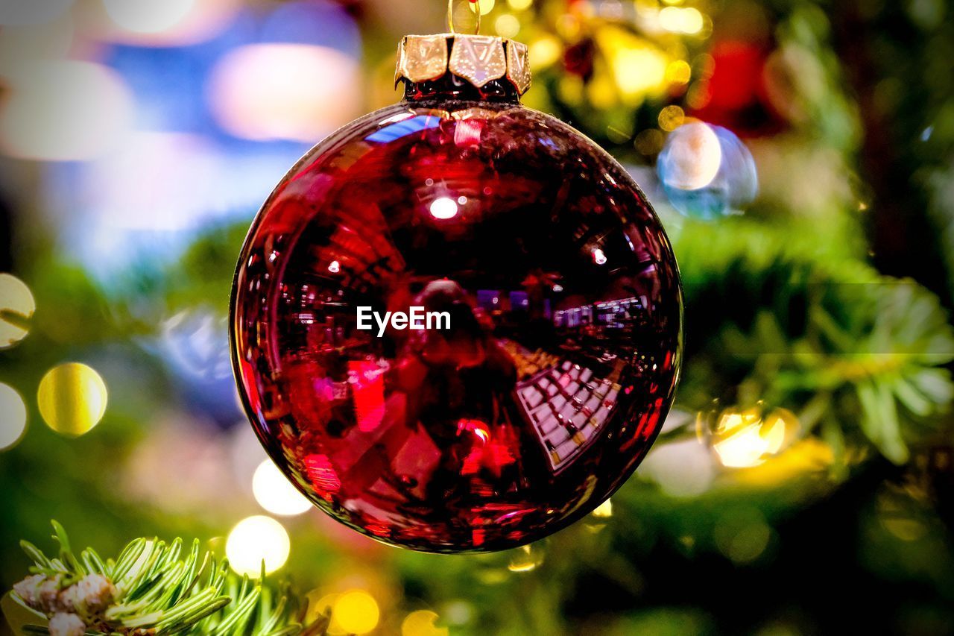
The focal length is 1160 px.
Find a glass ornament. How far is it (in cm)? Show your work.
Pixel: (479, 332)
Edge pixels: (452, 550), (463, 38)
Size in pixels = √((463 - 452)² + (550 - 38)²) = 512 px
Real size ≈ 7.6 cm
Depth = focal length · real size / size in pixels = 1160 · 7.6 / 512 = 17.2 cm
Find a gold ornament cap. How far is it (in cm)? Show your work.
Pixel: (463, 60)
Edge pixels: (398, 55), (528, 63)
Size in pixels = √((528 - 398)² + (63 - 55)²) = 130 px
Real size ≈ 2.1 cm
Depth = focal length · real size / size in pixels = 1160 · 2.1 / 130 = 18.7 cm
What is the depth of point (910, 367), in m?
0.256
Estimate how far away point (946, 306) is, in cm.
26.6
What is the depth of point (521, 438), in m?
0.170
